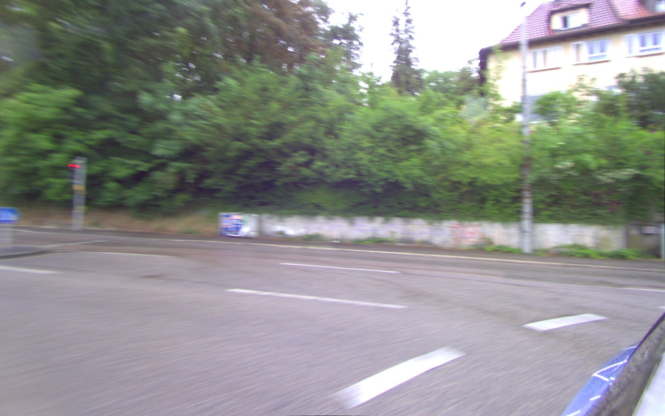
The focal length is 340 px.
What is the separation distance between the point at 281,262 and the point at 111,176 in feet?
50.9

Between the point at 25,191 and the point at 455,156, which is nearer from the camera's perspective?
the point at 455,156

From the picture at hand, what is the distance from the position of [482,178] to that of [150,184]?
50.8 ft

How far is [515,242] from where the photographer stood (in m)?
13.3

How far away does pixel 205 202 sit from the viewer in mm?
18596

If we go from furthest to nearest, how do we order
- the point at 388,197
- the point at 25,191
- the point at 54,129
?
the point at 25,191 → the point at 54,129 → the point at 388,197

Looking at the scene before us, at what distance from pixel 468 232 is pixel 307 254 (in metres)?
6.91

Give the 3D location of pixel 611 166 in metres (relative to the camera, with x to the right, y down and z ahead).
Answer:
(9.82, -1.26, 11.90)

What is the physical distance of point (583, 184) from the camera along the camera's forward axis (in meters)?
12.5

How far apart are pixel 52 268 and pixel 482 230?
13603 mm

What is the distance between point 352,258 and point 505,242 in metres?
6.68

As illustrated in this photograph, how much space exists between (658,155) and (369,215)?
992 centimetres

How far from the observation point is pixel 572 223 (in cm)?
1269

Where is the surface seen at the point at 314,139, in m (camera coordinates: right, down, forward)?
(-0.60, -2.73, 15.07)

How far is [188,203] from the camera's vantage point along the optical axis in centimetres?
1785

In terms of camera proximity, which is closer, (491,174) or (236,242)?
(491,174)

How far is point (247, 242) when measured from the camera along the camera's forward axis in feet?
44.9

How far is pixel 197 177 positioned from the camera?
1938 centimetres

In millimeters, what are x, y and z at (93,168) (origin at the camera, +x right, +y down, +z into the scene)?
(-11324, -1655, 16616)

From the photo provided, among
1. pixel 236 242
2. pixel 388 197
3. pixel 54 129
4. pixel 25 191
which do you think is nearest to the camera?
pixel 236 242

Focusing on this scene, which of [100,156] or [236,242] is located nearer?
[236,242]

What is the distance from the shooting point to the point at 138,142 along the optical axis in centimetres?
1680

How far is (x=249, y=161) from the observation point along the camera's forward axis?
47.9 ft
